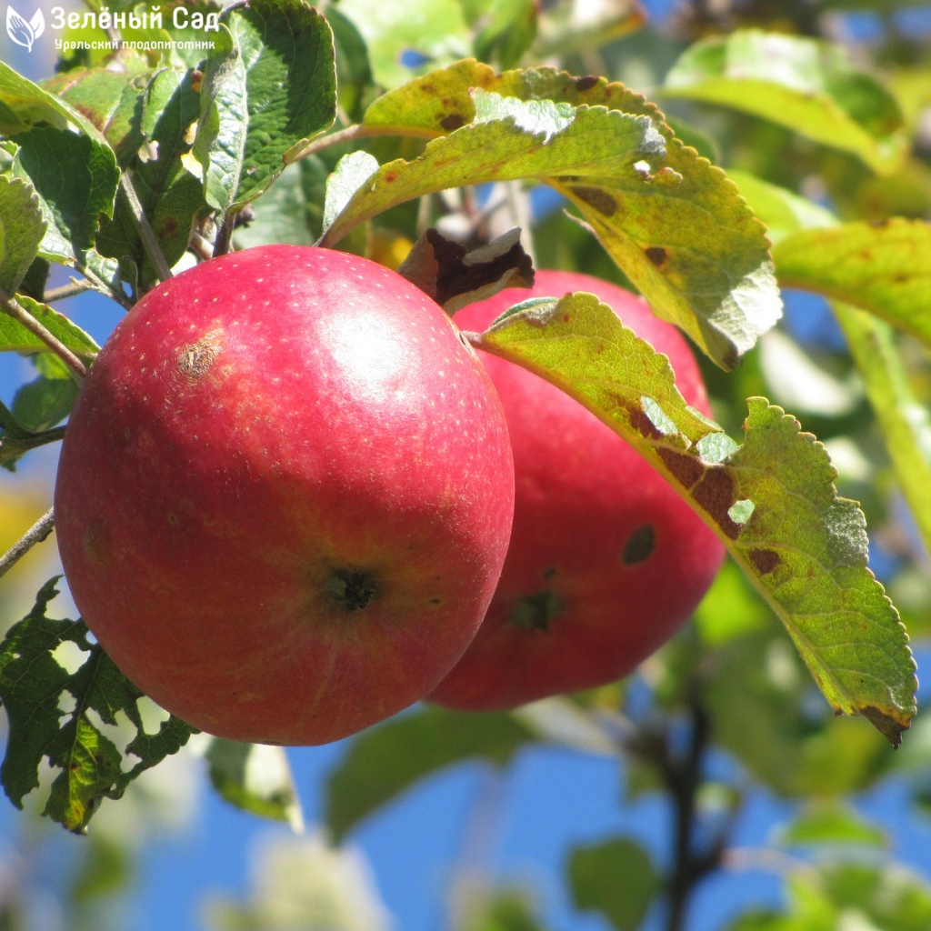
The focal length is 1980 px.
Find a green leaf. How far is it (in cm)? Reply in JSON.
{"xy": [737, 499], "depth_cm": 29.9}
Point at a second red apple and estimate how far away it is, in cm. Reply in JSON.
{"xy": [583, 531], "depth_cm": 33.9}
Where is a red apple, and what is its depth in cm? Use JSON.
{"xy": [285, 495], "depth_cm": 26.2}
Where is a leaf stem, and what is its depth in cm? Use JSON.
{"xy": [145, 227], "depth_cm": 30.3}
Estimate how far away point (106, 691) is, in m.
0.311
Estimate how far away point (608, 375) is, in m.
0.297
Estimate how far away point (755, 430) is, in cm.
29.5
